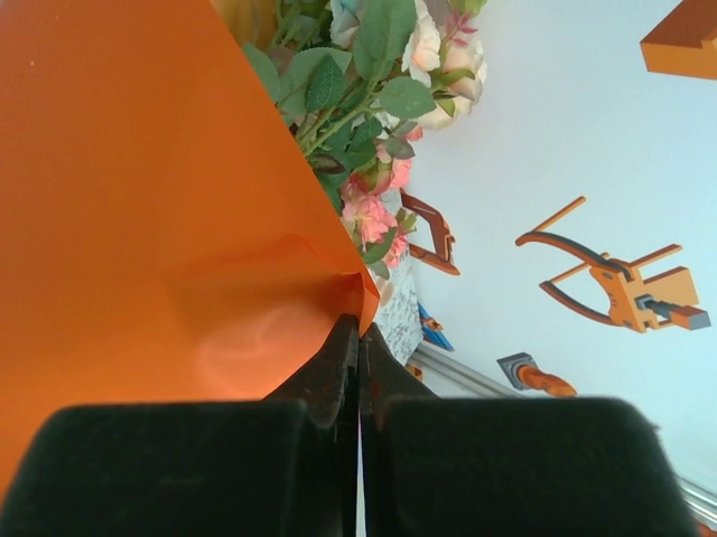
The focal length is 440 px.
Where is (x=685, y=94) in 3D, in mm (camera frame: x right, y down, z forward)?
(246, -130, 323)

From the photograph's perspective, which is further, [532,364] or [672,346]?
[532,364]

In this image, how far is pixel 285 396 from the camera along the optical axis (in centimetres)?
8.1

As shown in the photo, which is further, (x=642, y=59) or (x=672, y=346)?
(x=672, y=346)

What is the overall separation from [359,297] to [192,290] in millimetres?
59

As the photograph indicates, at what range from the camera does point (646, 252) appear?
0.446 metres

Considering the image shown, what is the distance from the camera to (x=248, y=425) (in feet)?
0.107

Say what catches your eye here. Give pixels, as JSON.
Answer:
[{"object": "orange sheet", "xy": [146, 224]}]

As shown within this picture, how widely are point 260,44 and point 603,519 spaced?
332 mm

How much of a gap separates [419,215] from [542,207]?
180 millimetres

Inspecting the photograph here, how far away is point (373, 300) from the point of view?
145 mm

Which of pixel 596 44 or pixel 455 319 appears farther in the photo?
pixel 455 319

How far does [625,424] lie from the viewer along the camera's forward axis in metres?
0.032

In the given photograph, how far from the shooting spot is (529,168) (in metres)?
0.453

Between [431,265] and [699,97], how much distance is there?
0.418 m

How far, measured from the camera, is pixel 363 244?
1.425 ft

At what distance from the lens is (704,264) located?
0.419m

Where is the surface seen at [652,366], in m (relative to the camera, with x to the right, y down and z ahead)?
(0.392, 0.128, 0.571)
